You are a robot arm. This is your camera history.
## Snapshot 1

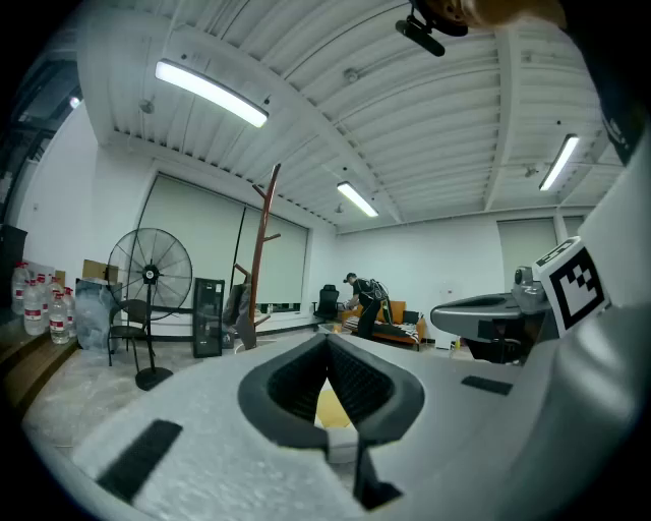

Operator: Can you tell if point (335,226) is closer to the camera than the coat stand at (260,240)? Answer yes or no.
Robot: no
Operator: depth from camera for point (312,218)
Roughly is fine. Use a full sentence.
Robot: In camera coordinates, point (312,218) has a depth of 3.8 metres.
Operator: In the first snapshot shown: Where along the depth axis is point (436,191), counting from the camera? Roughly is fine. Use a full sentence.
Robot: As far as I can tell, point (436,191) is 2.3 metres from the camera.
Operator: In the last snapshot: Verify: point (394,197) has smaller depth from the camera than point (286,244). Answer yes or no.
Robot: yes
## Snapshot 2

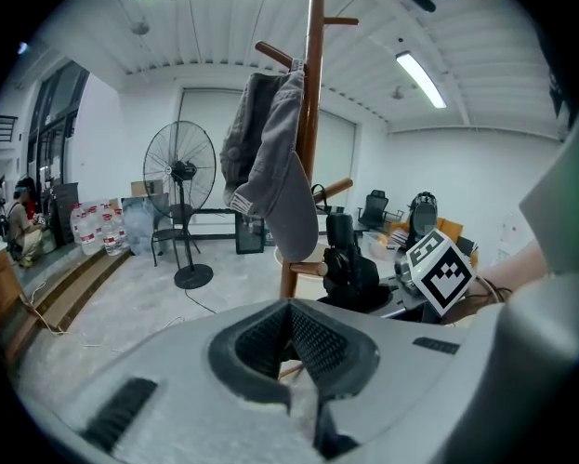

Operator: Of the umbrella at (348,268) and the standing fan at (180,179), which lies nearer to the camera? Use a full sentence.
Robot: Between the umbrella at (348,268) and the standing fan at (180,179), the lens is nearest to the umbrella.
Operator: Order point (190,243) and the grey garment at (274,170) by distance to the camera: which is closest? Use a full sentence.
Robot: The nearer to the camera, of point (190,243) and the grey garment at (274,170), is the grey garment at (274,170).
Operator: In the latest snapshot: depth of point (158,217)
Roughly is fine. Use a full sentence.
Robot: Point (158,217) is at a depth of 1.4 metres.
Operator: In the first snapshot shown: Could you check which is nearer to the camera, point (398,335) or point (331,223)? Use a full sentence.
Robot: Measured from the camera, the closer of point (398,335) and point (331,223) is point (398,335).
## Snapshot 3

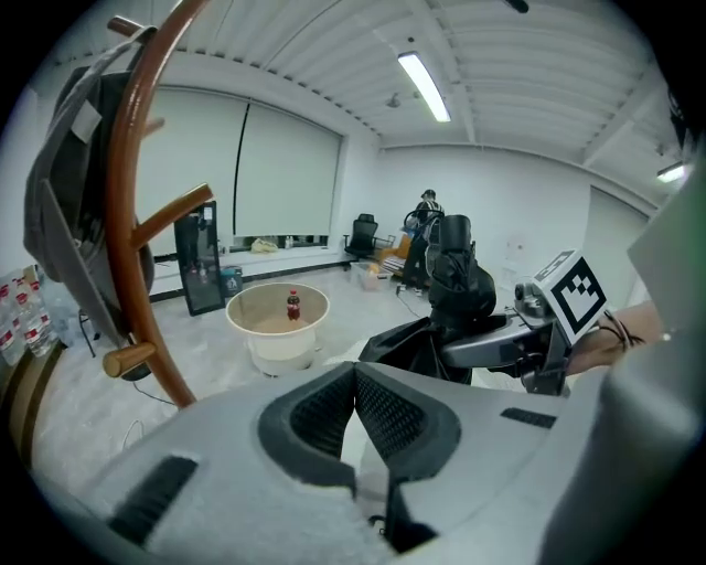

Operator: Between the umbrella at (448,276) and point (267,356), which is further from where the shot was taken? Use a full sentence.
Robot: Measured from the camera, the farther of point (267,356) and the umbrella at (448,276) is point (267,356).
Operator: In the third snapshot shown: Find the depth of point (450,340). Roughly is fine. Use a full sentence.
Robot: The camera depth at point (450,340) is 0.2 metres.
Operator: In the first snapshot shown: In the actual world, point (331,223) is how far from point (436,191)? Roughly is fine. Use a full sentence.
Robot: The distance of point (331,223) from point (436,191) is about 2.7 metres.
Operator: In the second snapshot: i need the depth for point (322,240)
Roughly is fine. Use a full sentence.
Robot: From where the picture was taken, point (322,240) is about 2.6 metres away.
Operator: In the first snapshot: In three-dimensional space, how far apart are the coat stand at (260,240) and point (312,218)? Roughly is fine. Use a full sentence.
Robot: The vector from the coat stand at (260,240) to point (312,218) has a length of 3.3 metres.
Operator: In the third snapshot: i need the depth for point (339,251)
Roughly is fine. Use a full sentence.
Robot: The camera sees point (339,251) at a depth of 3.2 metres.
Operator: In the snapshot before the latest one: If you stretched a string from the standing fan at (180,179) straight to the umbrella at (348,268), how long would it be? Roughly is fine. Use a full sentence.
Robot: The Euclidean distance from the standing fan at (180,179) to the umbrella at (348,268) measures 1.3 metres.
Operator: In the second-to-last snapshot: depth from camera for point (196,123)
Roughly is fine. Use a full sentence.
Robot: The camera depth at point (196,123) is 1.6 metres.
